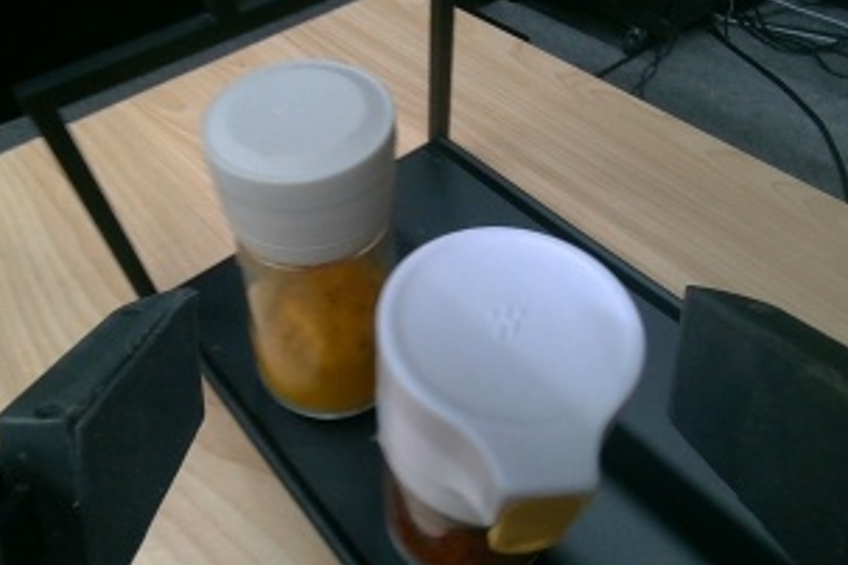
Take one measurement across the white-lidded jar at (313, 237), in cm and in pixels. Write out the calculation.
Real size ~ 4.6 cm
Edge pixels: (236, 237), (384, 237)
Size in pixels = 384 - 236 = 148 px
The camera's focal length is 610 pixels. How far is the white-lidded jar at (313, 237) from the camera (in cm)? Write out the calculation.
Distance from the camera = focal length * real size / size in pixels = 610 * 4.6 / 148 = 19.0 cm
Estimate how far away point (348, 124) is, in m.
0.171
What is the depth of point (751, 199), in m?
0.361
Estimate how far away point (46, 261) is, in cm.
35.2
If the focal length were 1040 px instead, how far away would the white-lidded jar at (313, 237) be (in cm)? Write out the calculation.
Distance from the camera = focal length * real size / size in pixels = 1040 * 4.6 / 148 = 32.3 cm
